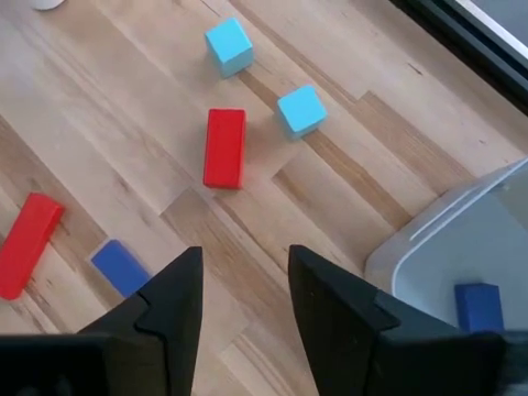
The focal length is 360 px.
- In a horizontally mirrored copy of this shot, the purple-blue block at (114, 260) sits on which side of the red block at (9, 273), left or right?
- Left.
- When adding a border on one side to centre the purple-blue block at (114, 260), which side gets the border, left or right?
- Left.
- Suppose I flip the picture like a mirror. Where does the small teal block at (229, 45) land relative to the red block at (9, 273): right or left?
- Left.
